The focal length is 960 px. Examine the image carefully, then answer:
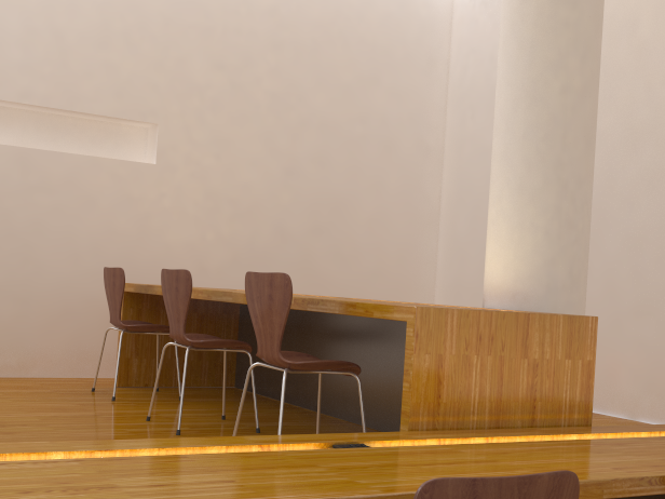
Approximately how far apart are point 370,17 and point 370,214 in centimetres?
143

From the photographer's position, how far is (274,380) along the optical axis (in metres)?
5.49

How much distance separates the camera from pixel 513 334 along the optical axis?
3.09 m

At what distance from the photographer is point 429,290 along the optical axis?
7.30m

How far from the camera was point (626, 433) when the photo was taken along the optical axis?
3103 millimetres

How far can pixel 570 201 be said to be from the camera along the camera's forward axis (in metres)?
3.76

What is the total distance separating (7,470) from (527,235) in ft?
7.60

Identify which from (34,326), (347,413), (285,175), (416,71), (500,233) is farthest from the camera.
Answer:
(416,71)

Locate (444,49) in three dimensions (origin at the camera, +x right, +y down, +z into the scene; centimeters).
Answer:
(86, -154, 738)

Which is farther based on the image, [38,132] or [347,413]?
[38,132]

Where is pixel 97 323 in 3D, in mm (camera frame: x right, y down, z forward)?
(-1465, 467, 6134)

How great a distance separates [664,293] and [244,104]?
306cm

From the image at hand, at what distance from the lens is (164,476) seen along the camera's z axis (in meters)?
2.02

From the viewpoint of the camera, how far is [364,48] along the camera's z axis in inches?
277

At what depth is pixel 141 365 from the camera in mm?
5731

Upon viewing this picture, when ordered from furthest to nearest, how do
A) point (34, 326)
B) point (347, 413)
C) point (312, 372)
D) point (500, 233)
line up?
point (34, 326) → point (347, 413) → point (500, 233) → point (312, 372)

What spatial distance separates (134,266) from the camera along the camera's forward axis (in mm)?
6245

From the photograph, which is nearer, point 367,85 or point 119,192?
point 119,192

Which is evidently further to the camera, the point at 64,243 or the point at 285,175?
the point at 285,175

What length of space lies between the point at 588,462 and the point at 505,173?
1634 millimetres

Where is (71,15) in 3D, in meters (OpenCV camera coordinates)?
(-1.59, -1.43, 6.08)

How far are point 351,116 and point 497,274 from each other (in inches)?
133

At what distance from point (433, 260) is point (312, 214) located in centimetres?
108
